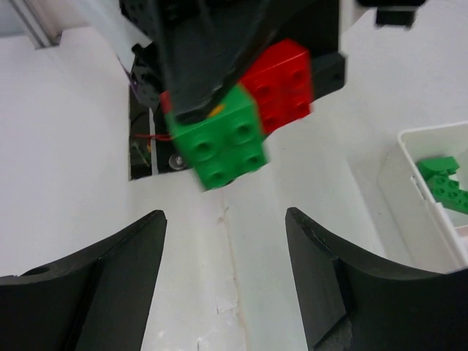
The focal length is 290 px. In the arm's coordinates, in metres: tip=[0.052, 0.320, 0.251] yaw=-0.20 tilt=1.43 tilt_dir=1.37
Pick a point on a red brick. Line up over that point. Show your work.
Red brick: pixel (281, 81)
Spot straight below the gripper: (225, 215)
Gap right in the picture ≈ 0.027 m
Gap up in the picture ≈ 0.038 m
Picture right, in the arm's axes = (cos(yaw), sin(yaw)) = (cos(-0.20), sin(-0.20)) = (0.980, -0.199)
Picture up, in the arm's axes = (-sin(yaw), cos(yaw)) = (0.199, 0.980)
Move = gap right · picture right + gap up · picture up = 0.027 · (0.980, -0.199) + 0.038 · (0.199, 0.980) = (0.034, 0.032) m
Target = tip + move = (0.052, 0.320) + (0.034, 0.032) = (0.086, 0.352) m
Length of the move = √(0.034² + 0.032²) = 0.047 m
Lined up already (within 0.02 m)? 0.047 ≥ 0.02, so no
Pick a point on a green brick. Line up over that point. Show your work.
Green brick: pixel (220, 142)
Spot straight below the gripper: (225, 215)
Gap right in the picture ≈ 0.002 m
Gap up in the picture ≈ 0.007 m
Picture right, in the arm's axes = (cos(yaw), sin(yaw)) = (cos(-0.20), sin(-0.20)) = (0.980, -0.199)
Picture up, in the arm's axes = (-sin(yaw), cos(yaw)) = (0.199, 0.980)
Move = gap right · picture right + gap up · picture up = 0.002 · (0.980, -0.199) + 0.007 · (0.199, 0.980) = (0.003, 0.006) m
Target = tip + move = (0.052, 0.320) + (0.003, 0.006) = (0.055, 0.326) m
Length of the move = √(0.003² + 0.006²) = 0.007 m
Lined up already (within 0.02 m)? 0.007 < 0.02, so yes
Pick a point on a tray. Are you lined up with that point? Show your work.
Tray: pixel (414, 202)
Spot straight below the gripper: (225, 215)
Gap right in the picture ≈ 0.210 m
Gap up in the picture ≈ 0.088 m
Picture right, in the arm's axes = (cos(yaw), sin(yaw)) = (cos(-0.20), sin(-0.20)) = (0.980, -0.199)
Picture up, in the arm's axes = (-sin(yaw), cos(yaw)) = (0.199, 0.980)
Move = gap right · picture right + gap up · picture up = 0.210 · (0.980, -0.199) + 0.088 · (0.199, 0.980) = (0.223, 0.044) m
Target = tip + move = (0.052, 0.320) + (0.223, 0.044) = (0.275, 0.364) m
Length of the move = √(0.223² + 0.044²) = 0.227 m
Lined up (within 0.02 m)? 0.227 ≥ 0.02, so no
